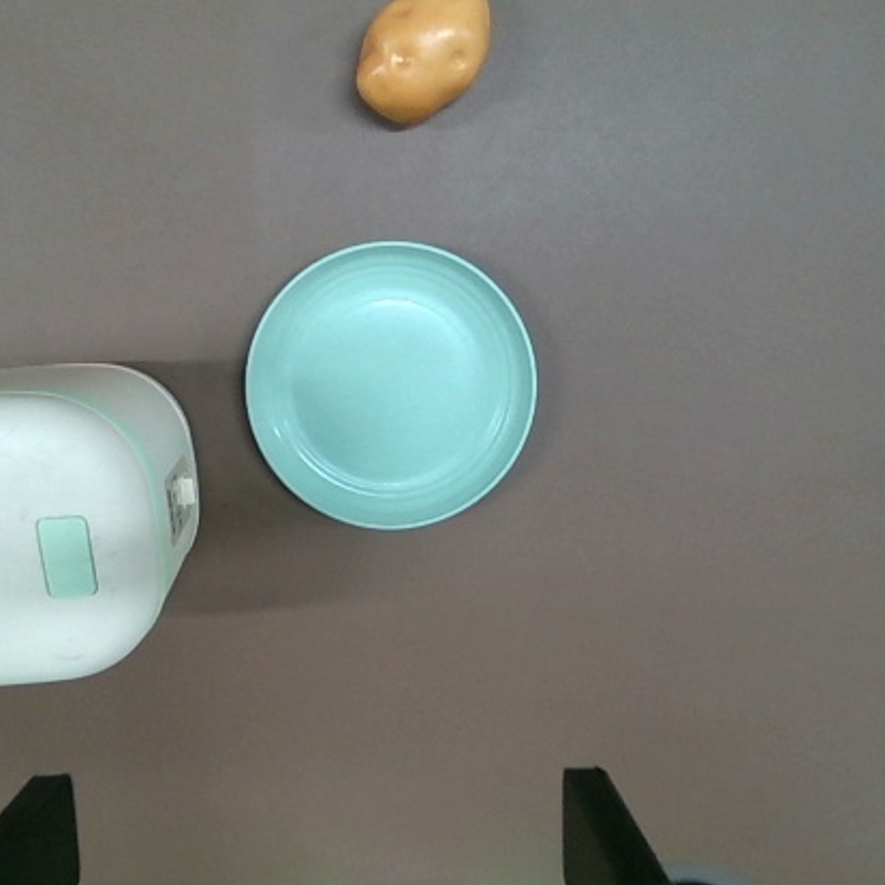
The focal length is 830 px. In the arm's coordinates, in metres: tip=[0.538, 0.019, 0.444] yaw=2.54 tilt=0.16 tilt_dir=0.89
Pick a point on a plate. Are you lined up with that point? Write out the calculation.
Plate: pixel (392, 364)
Where the gripper would land: (374, 376)
Offset right in the picture ≈ 0.013 m
Offset up in the picture ≈ 0.008 m
Picture right, in the arm's axes = (cos(yaw), sin(yaw)) = (cos(2.54), sin(2.54)) = (-0.824, 0.566)
Picture up, in the arm's axes = (-sin(yaw), cos(yaw)) = (-0.566, -0.824)
Move = offset right * picture right + offset up * picture up = 0.013 * (-0.824, 0.566) + 0.008 * (-0.566, -0.824) = (-0.015, 0.001) m
New position = tip + move = (0.538, 0.019) + (-0.015, 0.001) = (0.523, 0.020) m
Length of the move = sqrt((-0.015)^2 + 0.001^2) = 0.015 m
Lined up (within 0.02 m)? 0.015 < 0.02, so yes
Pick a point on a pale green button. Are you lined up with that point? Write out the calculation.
Pale green button: pixel (63, 535)
Where the gripper would land: (374, 376)
Offset right in the picture ≈ -0.158 m
Offset up in the picture ≈ -0.049 m
Picture right, in the arm's axes = (cos(yaw), sin(yaw)) = (cos(2.54), sin(2.54)) = (-0.824, 0.566)
Picture up, in the arm's axes = (-sin(yaw), cos(yaw)) = (-0.566, -0.824)
Move = offset right * picture right + offset up * picture up = -0.158 * (-0.824, 0.566) + (-0.049) * (-0.566, -0.824) = (0.158, -0.049) m
New position = tip + move = (0.538, 0.019) + (0.158, -0.049) = (0.696, -0.030) m
Length of the move = sqrt(0.158^2 + (-0.049)^2) = 0.165 m
Lined up (within 0.02 m)? 0.165 >= 0.02, so no
